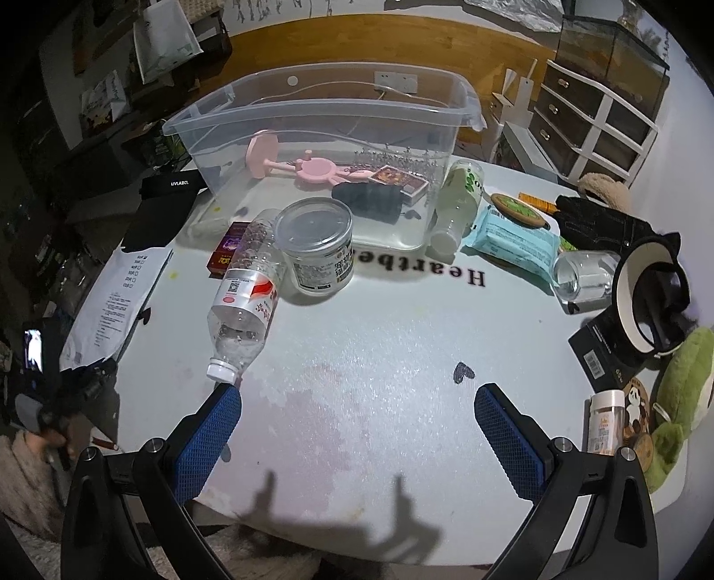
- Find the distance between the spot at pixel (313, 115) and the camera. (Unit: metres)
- about 0.204 metres
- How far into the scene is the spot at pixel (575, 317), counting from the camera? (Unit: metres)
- about 0.281 metres
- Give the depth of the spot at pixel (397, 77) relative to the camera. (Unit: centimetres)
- about 30.3 centimetres
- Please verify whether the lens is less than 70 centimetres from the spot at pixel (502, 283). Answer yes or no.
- yes
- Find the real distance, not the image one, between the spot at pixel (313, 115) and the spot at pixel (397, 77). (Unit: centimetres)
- about 21.9 centimetres
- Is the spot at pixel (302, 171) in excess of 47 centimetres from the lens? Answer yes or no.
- no
